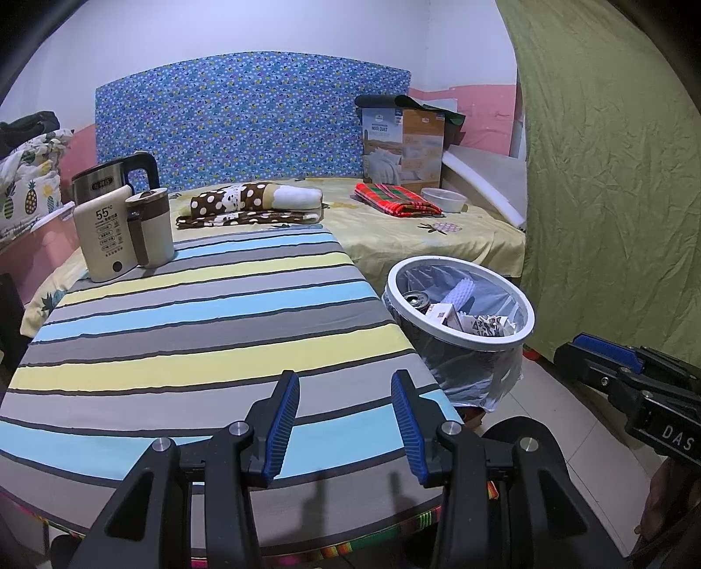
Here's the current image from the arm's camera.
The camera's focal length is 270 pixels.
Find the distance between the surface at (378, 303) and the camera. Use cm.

35.4 cm

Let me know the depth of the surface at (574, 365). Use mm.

110 mm

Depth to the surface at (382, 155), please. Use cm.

129.6 cm

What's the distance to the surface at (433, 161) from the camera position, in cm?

126.9 cm

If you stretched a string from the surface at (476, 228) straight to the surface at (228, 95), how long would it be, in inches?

55.9 in

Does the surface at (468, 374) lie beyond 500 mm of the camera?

no

